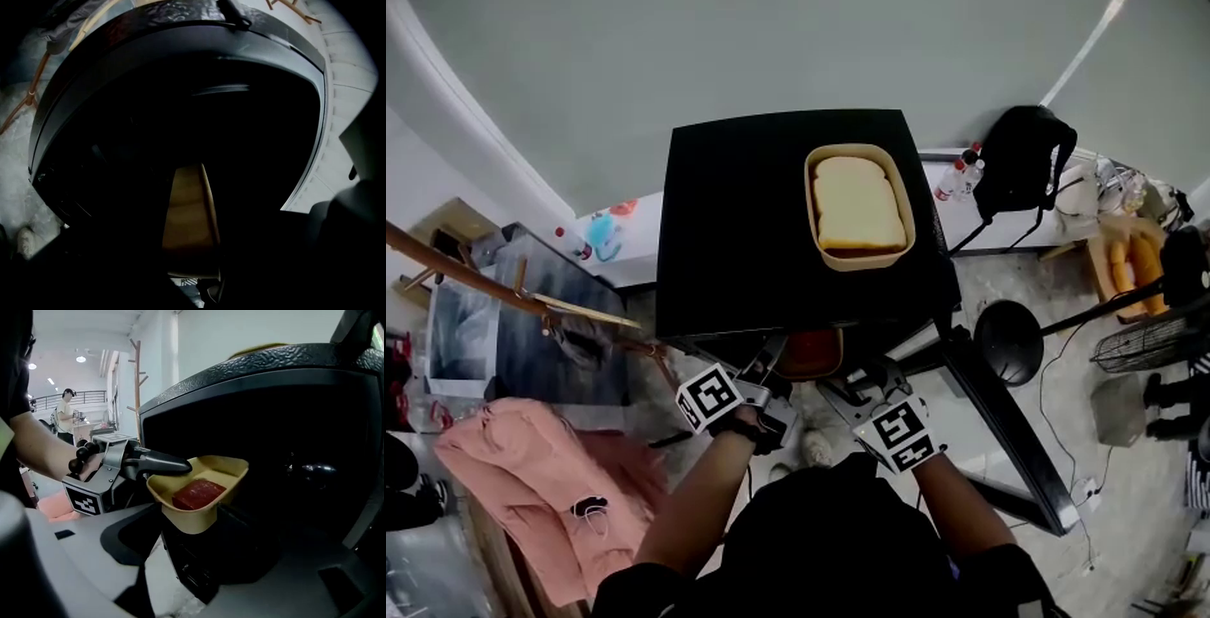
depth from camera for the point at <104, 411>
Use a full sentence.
The distance between the camera and the point at <104, 411> comes out to 4323 mm.
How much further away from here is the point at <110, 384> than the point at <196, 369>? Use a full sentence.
How much farther the point at <110, 384> is than the point at <196, 369> from the camera: 3142 mm.
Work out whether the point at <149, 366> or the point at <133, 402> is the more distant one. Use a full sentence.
As for the point at <149, 366> and the point at <133, 402>, the farther away is the point at <133, 402>.
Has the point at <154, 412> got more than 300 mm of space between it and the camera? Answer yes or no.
No
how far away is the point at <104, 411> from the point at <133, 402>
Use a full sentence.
A string stretched from the point at <133, 402> to the point at <104, 411> would measure 5006 mm.
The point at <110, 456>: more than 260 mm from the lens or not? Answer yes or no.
No
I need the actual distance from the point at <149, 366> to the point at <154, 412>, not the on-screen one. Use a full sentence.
Taking depth into account, the point at <149, 366> and the point at <154, 412> are 1321 mm apart.
